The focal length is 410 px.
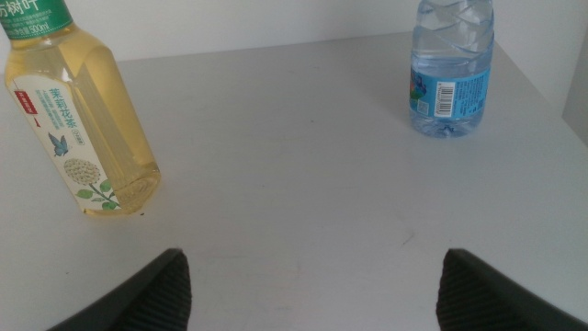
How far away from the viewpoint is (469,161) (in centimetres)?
35.3

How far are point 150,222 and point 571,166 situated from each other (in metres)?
0.34

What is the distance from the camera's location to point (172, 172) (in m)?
0.39

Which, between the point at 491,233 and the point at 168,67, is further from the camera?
the point at 168,67

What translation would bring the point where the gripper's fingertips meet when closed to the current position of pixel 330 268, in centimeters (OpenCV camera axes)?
(1.8, 3.8, 16.2)

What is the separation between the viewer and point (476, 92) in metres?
0.34

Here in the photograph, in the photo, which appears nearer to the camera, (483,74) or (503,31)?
(483,74)

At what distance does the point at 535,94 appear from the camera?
0.42 m

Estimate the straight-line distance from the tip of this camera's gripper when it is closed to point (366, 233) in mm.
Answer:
188

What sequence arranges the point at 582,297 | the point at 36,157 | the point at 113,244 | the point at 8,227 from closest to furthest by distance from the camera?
the point at 582,297
the point at 113,244
the point at 8,227
the point at 36,157

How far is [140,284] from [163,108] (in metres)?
0.43

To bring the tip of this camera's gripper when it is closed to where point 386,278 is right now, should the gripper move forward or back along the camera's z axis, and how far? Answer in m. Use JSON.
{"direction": "forward", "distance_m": 0.151}

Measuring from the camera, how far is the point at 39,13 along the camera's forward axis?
25.4 centimetres

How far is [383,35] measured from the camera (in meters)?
0.59

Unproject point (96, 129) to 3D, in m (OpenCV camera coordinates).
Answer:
(-0.141, -0.025, 0.297)

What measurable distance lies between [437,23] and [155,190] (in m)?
0.27

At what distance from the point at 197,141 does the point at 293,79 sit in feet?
0.51

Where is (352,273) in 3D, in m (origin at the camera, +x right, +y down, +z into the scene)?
(0.039, 0.072, 0.275)

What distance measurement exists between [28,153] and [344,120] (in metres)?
0.34

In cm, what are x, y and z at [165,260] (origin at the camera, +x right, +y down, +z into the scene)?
(-3.2, 2.4, 10.4)

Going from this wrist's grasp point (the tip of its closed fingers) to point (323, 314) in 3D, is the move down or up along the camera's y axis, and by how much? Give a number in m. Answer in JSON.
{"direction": "down", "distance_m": 0.060}

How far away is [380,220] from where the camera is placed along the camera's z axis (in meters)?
0.31

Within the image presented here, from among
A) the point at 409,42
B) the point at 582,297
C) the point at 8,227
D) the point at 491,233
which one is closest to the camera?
the point at 582,297

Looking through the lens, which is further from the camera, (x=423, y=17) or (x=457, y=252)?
(x=423, y=17)

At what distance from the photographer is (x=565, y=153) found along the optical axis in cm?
34.6

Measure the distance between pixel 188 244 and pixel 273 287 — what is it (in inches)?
3.16

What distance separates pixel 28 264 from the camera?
31.8 centimetres
